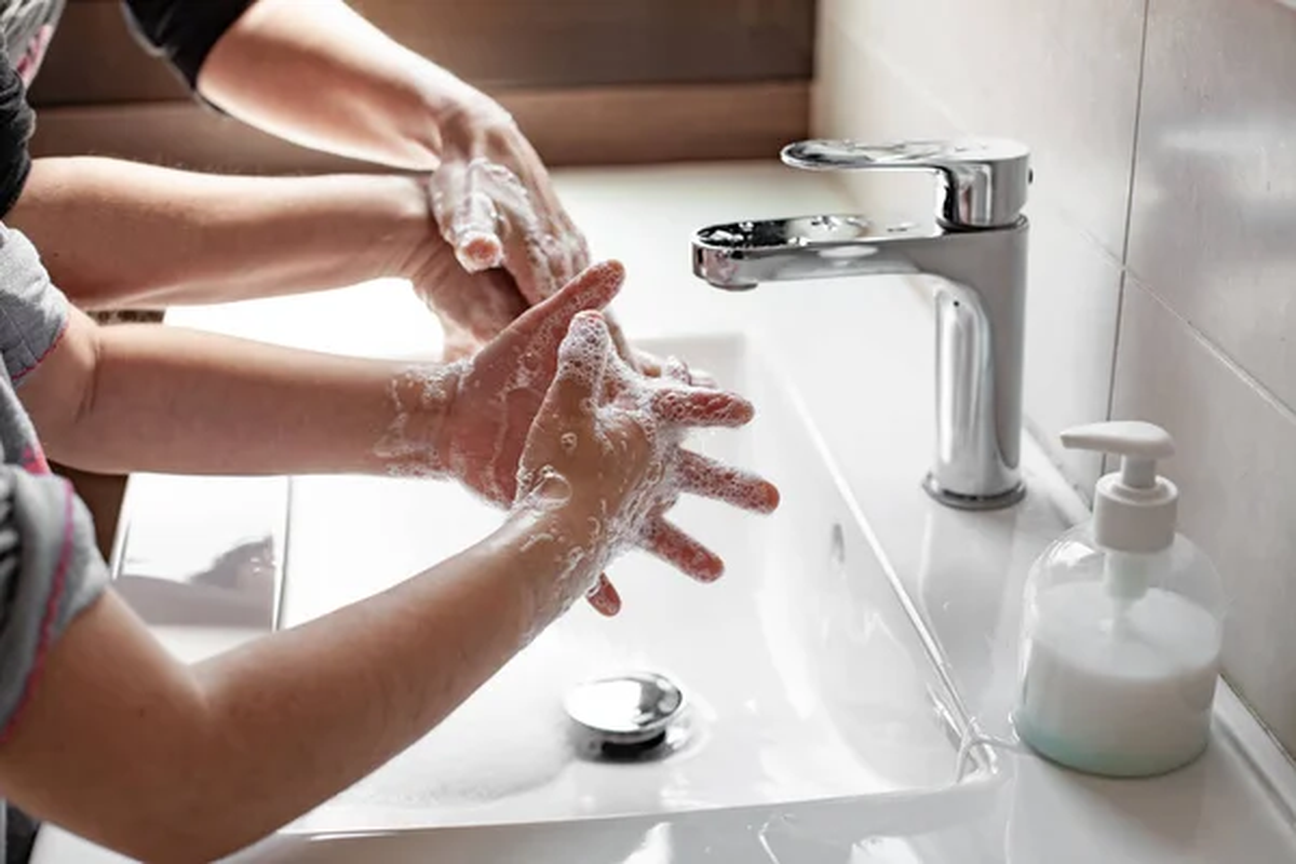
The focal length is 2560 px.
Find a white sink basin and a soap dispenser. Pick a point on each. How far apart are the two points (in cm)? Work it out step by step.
White sink basin: at (729, 642), depth ≈ 135.4 cm
Soap dispenser: at (1122, 625), depth ≈ 106.0 cm
Gap across the image ≈ 15.7 cm
Depth gap = 135.4 - 106.0 = 29.4 cm
Distance = √(gap across the image² + depth gap²) = √(15.7² + 29.4²) = 33.3 cm
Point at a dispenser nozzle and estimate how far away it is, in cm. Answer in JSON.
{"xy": [1132, 487], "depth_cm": 103.9}
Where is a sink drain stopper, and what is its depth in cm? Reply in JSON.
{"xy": [627, 718], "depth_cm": 127.3}
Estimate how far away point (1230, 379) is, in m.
1.109
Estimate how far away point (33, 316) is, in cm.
118.7
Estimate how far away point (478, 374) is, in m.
1.239
